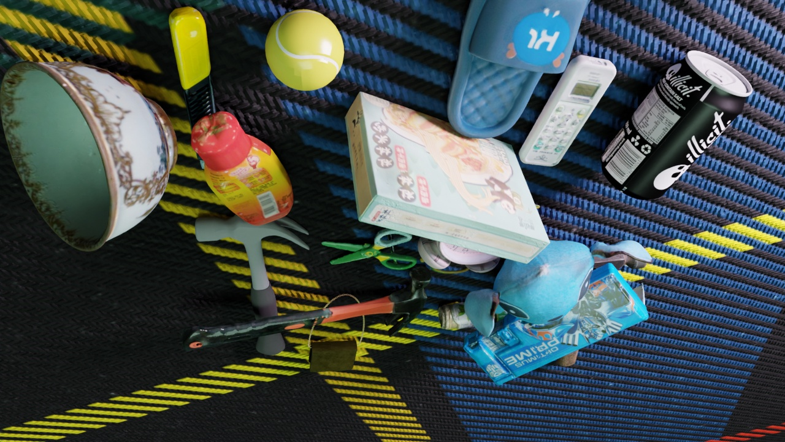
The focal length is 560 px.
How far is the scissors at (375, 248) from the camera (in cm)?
71.0
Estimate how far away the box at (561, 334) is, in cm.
82.4
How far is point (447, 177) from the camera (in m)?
0.534
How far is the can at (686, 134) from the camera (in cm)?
59.1
